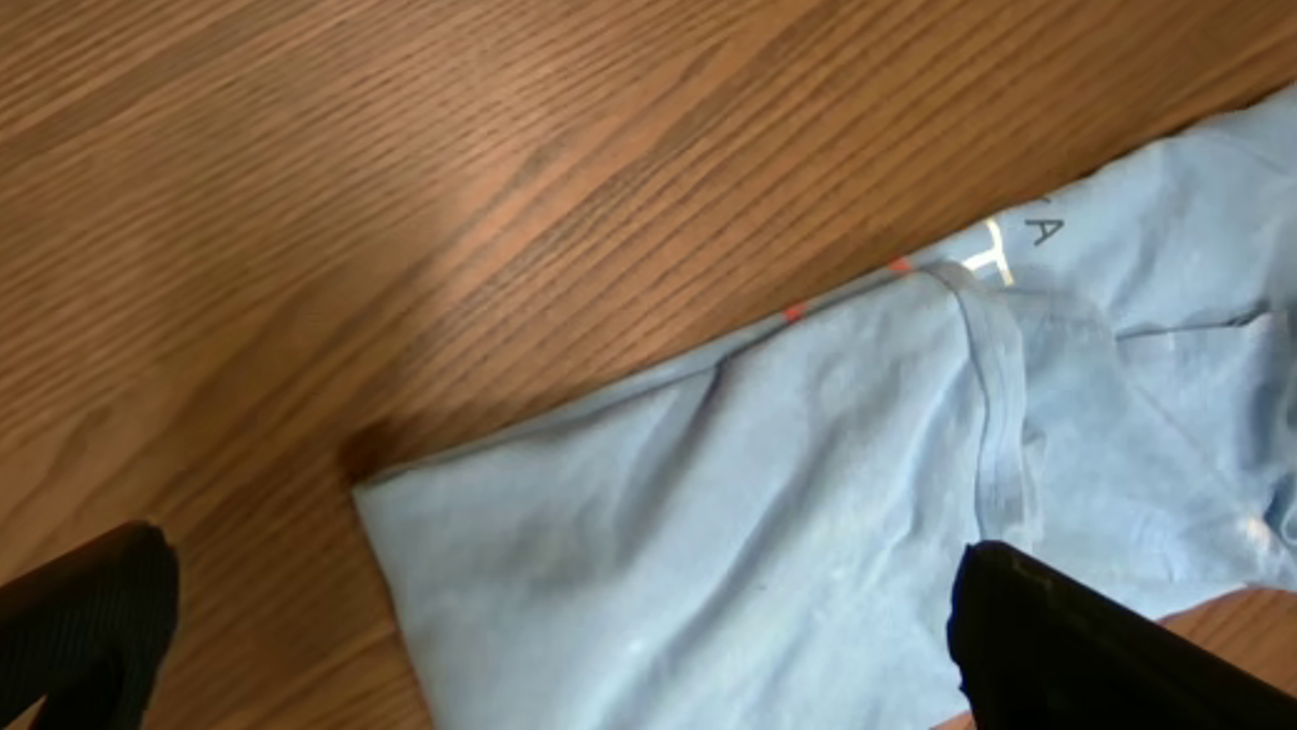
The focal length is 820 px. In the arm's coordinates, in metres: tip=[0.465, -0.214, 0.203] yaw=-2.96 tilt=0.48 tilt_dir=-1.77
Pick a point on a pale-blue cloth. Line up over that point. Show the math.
Pale-blue cloth: pixel (1075, 393)
Where the gripper would land: (459, 365)
Offset right in the picture ≈ 0.236 m
Offset up in the picture ≈ -0.012 m
Picture right, in the arm's axes = (cos(yaw), sin(yaw)) = (cos(-2.96), sin(-2.96)) = (-0.984, -0.181)
Picture up, in the arm's axes = (-sin(yaw), cos(yaw)) = (0.181, -0.984)
Move = offset right × picture right + offset up × picture up = 0.236 × (-0.984, -0.181) + (-0.012) × (0.181, -0.984) = (-0.234, -0.031) m
New position = tip + move = (0.465, -0.214) + (-0.234, -0.031) = (0.231, -0.245) m
Length of the move = √((-0.234)² + (-0.031)²) = 0.236 m
Lined up before moving (within 0.02 m)? 0.236 ≥ 0.02, so no
